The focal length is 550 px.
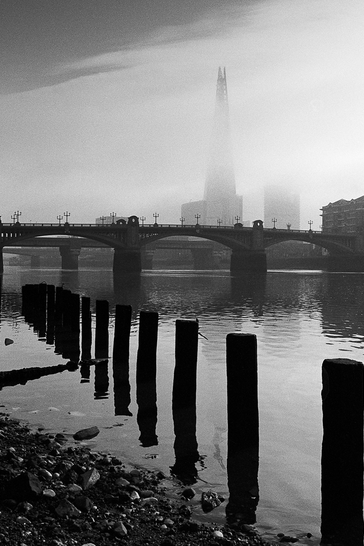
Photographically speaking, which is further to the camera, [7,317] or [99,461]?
[7,317]

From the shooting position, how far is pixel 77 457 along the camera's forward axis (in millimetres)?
7577

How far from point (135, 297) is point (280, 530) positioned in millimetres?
43731

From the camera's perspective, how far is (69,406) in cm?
1122

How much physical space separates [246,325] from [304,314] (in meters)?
7.53

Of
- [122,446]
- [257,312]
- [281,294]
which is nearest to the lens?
[122,446]

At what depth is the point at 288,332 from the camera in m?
25.3

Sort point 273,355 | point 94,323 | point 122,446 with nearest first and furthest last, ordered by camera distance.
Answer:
point 122,446 → point 273,355 → point 94,323

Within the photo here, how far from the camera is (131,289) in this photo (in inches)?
2449

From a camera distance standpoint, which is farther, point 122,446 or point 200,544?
point 122,446

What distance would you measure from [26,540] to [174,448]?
392 centimetres

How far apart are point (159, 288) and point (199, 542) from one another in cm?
5859

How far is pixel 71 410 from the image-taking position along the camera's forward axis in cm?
1092

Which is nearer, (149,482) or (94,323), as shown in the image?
(149,482)

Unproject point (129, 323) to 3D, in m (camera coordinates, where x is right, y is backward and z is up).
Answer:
(-1.48, -15.47, -1.43)

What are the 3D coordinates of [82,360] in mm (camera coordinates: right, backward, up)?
(-2904, -16121, -2564)

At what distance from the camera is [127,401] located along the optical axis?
1178 centimetres

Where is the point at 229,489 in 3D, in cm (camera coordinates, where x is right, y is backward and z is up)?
(61, -708, -280)

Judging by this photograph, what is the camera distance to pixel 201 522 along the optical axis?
234 inches

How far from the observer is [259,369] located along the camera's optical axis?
16027 mm

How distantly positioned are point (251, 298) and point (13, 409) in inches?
1530

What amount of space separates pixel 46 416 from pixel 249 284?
65.7 m

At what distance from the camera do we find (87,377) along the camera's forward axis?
14.2 meters
